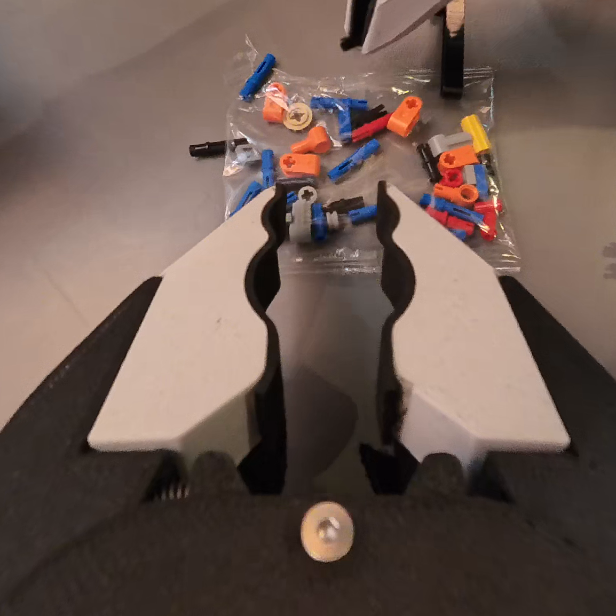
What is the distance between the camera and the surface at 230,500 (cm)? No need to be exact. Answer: The surface at 230,500 sits about 6 centimeters away.
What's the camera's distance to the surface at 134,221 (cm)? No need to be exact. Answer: 17 centimeters, roughly.
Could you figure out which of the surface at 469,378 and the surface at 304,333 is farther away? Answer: The surface at 304,333, I'd say.
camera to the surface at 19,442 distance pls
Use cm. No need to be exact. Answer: 7 centimeters or so.
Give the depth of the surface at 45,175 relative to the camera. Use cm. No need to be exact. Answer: About 18 centimeters.
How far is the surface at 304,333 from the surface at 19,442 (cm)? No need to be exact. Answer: I'd say 10 centimeters.
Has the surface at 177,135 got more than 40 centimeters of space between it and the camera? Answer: no
